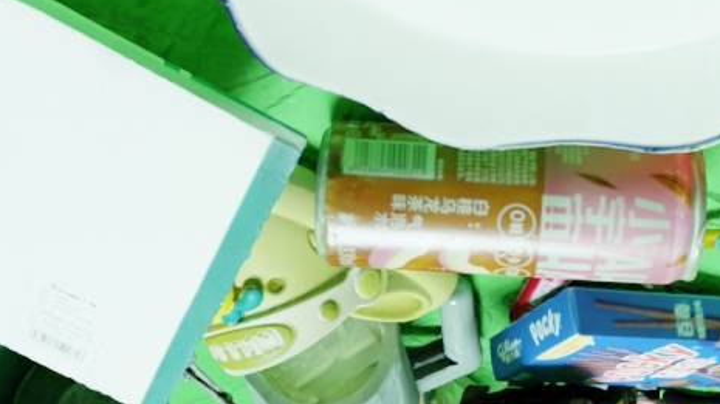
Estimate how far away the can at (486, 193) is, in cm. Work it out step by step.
Edge pixels: (316, 190), (705, 217)
Actual span ≈ 15.2 cm
Span in the image = √((705 − 316)² + (217 − 190)²) = 390 px
Focal length ≈ 1420 px
Depth = focal length × actual span ÷ span in the image = 1420 × 15.2 ÷ 390 = 55.3 cm
